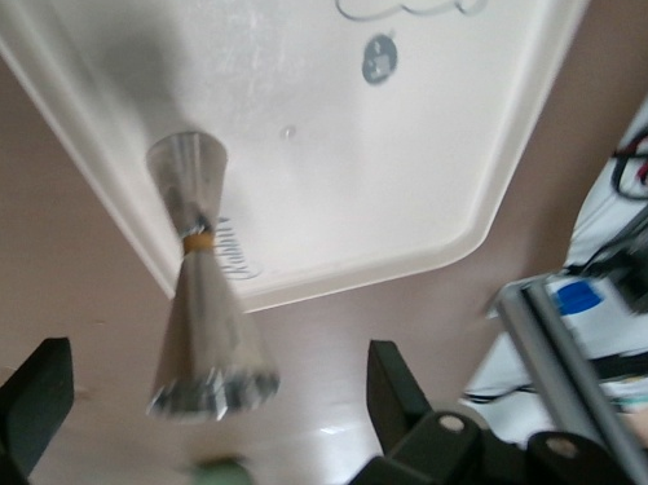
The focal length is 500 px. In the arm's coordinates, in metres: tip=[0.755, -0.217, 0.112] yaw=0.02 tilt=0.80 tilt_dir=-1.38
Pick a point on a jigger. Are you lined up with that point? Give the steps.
Jigger: at (201, 291)
Going straight down, the gripper lands at: (218, 360)
Offset right in the image ≈ -0.003 m
Offset up in the image ≈ -0.005 m (measured in the arm's xy plane; from this camera angle, the point appears above the landing spot)
Image right, in the arm's axes = (cos(yaw), sin(yaw)) = (cos(0.02), sin(0.02)) = (1.000, 0.020)
Image up, in the arm's axes = (-sin(yaw), cos(yaw)) = (-0.020, 1.000)
Move = offset right * image right + offset up * image up = -0.003 * (1.000, 0.020) + (-0.005) * (-0.020, 1.000) = (-0.003, -0.005) m
Target = tip + move = (0.755, -0.217) + (-0.003, -0.005) = (0.752, -0.222) m
Distance to move = sqrt((-0.003)^2 + (-0.005)^2) = 0.006 m
Lined up (within 0.02 m)? 0.006 < 0.02, so yes
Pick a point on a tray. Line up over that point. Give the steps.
Tray: at (260, 20)
Going straight down, the gripper lands at: (218, 360)
Offset right in the image ≈ 0.036 m
Offset up in the image ≈ 0.056 m
Image right, in the arm's axes = (cos(yaw), sin(yaw)) = (cos(0.02), sin(0.02)) = (1.000, 0.020)
Image up, in the arm's axes = (-sin(yaw), cos(yaw)) = (-0.020, 1.000)
Move = offset right * image right + offset up * image up = 0.036 * (1.000, 0.020) + 0.056 * (-0.020, 1.000) = (0.035, 0.057) m
Target = tip + move = (0.755, -0.217) + (0.035, 0.057) = (0.790, -0.160) m
Distance to move = sqrt(0.035^2 + 0.057^2) = 0.067 m
Already lined up (within 0.02 m)? 0.067 >= 0.02, so no
